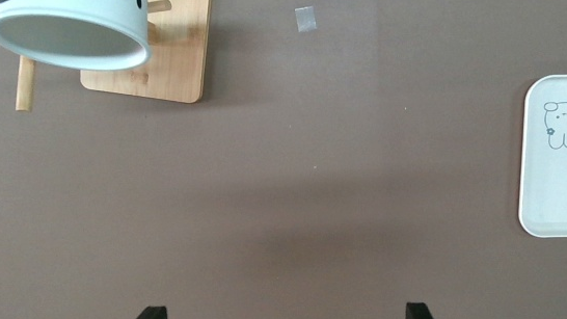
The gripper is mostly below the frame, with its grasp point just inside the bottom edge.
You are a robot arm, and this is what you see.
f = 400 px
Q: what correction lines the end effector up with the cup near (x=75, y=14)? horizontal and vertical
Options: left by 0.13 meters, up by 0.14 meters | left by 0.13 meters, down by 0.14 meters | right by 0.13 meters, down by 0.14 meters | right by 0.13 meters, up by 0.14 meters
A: left by 0.13 meters, up by 0.14 meters
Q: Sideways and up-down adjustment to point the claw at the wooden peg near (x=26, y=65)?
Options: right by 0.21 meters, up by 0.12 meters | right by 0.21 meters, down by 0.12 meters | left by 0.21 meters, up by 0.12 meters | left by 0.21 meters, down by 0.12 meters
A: left by 0.21 meters, up by 0.12 meters
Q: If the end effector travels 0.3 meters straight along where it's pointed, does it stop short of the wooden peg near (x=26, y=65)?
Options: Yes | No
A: No
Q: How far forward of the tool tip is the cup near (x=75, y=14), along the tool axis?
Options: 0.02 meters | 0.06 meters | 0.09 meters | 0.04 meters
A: 0.09 meters
